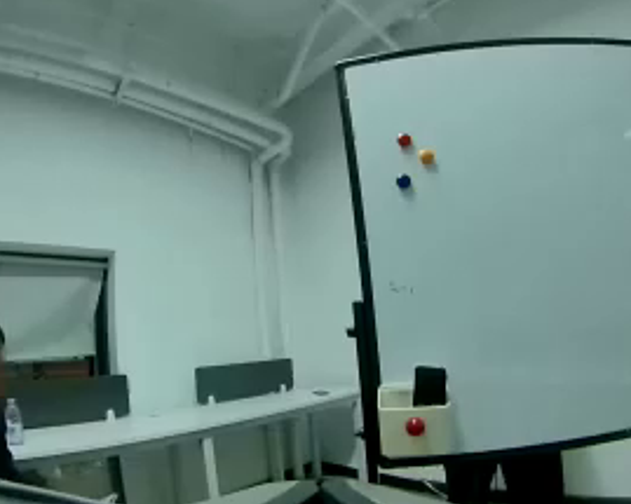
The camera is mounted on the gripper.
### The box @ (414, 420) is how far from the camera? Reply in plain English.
Relative to the camera, the box @ (414, 420) sits at a depth of 1.6 ft.

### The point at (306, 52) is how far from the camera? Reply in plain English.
Relative to the camera, the point at (306, 52) sits at a depth of 8.5 ft.

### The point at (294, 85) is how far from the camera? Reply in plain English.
Relative to the camera, the point at (294, 85) sits at a depth of 9.0 ft.

